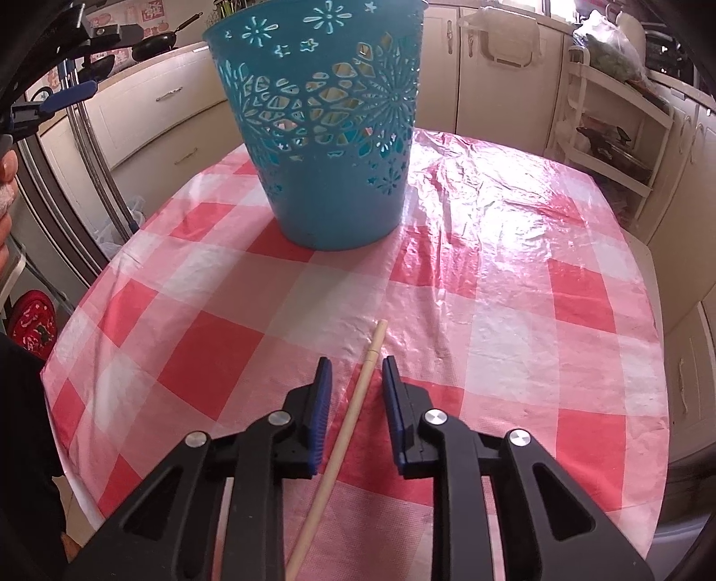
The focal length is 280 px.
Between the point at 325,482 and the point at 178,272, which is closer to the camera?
the point at 325,482

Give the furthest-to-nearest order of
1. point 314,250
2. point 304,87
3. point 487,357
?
point 314,250 → point 487,357 → point 304,87

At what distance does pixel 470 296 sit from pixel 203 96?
1.42 metres

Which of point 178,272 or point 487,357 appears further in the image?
point 178,272

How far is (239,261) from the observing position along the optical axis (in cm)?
18.7

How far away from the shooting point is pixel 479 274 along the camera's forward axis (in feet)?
0.53

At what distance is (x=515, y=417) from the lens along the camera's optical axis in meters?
0.11

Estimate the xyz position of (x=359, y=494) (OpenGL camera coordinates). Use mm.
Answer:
(1, -81, -93)

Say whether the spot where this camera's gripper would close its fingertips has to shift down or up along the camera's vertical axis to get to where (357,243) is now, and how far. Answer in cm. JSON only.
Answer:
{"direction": "up", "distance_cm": 7.4}

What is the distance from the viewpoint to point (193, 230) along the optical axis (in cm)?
21.9

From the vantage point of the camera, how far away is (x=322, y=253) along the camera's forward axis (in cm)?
18.4

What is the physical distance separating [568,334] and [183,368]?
0.23m

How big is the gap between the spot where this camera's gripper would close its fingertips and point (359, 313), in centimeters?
3.7

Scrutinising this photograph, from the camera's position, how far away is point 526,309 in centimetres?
14.2

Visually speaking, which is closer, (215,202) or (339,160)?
(339,160)

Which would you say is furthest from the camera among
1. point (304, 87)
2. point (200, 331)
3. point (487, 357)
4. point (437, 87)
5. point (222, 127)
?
point (222, 127)

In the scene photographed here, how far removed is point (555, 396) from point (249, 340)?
16.8 cm

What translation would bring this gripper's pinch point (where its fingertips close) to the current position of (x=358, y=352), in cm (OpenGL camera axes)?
(-0.1, 1.0, -0.7)

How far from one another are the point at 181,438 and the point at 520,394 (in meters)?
0.17

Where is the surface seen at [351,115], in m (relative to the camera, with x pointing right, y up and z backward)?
(-0.003, 0.086, -0.108)

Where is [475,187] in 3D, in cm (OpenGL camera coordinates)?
(10.9, 10.4, -22.3)

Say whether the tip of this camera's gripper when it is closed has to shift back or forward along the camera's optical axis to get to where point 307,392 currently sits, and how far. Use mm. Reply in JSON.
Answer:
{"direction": "back", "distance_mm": 37}

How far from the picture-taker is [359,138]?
120 millimetres

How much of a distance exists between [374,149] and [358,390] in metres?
0.12

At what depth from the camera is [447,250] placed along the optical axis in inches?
6.92

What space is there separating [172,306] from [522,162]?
15.19 inches

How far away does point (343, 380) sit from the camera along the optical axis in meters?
0.13
